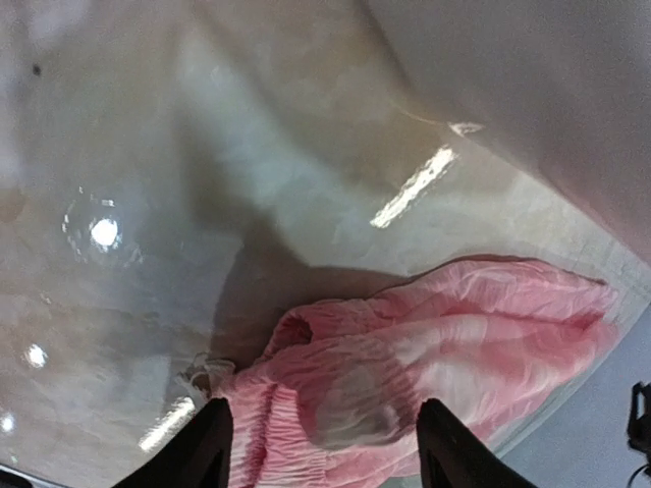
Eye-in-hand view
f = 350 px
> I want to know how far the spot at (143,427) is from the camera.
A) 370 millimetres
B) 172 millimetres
B
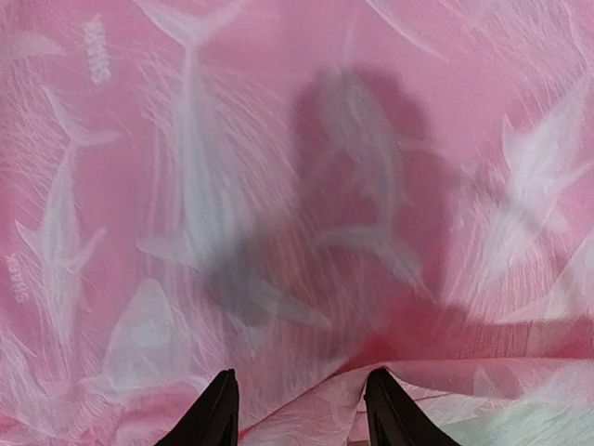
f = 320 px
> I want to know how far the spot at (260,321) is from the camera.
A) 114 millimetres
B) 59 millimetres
A
